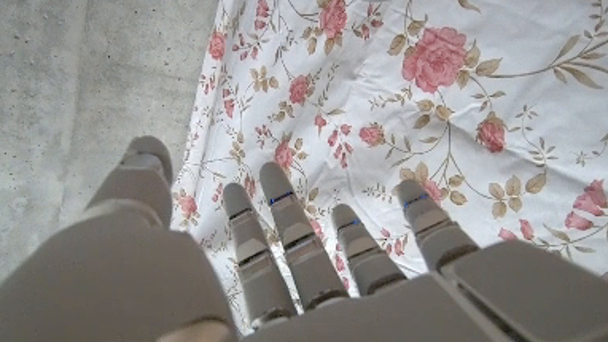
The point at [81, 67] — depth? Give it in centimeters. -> Roughly 74.9 cm from the viewpoint.
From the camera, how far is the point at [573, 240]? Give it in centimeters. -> Somewhere near 42.6 cm.
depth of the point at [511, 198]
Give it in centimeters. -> I'd say 46.4 cm.
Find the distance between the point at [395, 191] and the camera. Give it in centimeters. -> Approximately 55.1 cm.
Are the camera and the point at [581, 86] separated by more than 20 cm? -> Yes
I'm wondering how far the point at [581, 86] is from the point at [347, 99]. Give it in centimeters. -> Roughly 29.6 cm.
